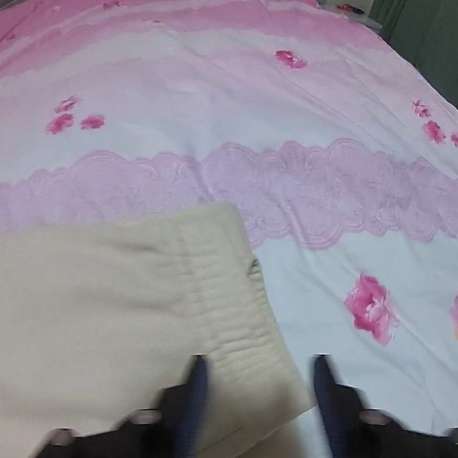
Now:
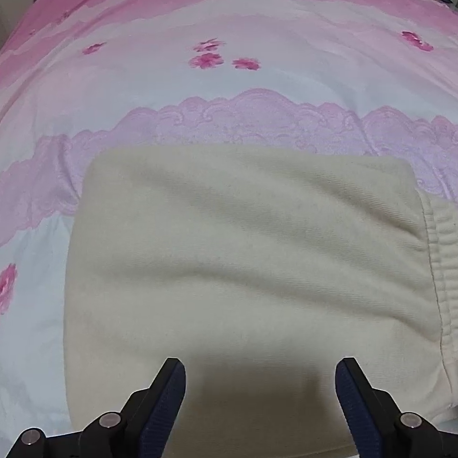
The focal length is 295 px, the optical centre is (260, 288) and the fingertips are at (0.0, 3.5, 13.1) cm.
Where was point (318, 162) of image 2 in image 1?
[101, 234]
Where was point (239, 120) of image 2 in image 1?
[74, 189]
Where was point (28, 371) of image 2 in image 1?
out of view
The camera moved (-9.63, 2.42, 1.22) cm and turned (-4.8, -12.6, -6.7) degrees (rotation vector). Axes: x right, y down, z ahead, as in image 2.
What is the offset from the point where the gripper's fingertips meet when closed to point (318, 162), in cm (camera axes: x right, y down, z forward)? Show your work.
Match in image 1: (101, 234)
Lens distortion: too large to triangulate
Depth ≈ 18.8 cm
Right of the camera ≈ 4.0 cm
Down from the camera ≈ -8.7 cm
From the fingertips = (right, down, depth) - fingertips = (4.0, -8.7, 18.8) - (0.0, 3.5, 13.1) = (4.0, -12.2, 5.7) cm
Between the fingers? no
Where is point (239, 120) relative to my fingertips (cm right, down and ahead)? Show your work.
Match in image 1: (74, 189)
Lens distortion: too large to triangulate
Depth ≈ 25.5 cm
Right of the camera ≈ -2.1 cm
Down from the camera ≈ -16.5 cm
From the fingertips = (right, down, depth) - fingertips = (-2.1, -16.5, 25.5) - (0.0, 3.5, 13.1) = (-2.1, -20.0, 12.4) cm
Between the fingers? no
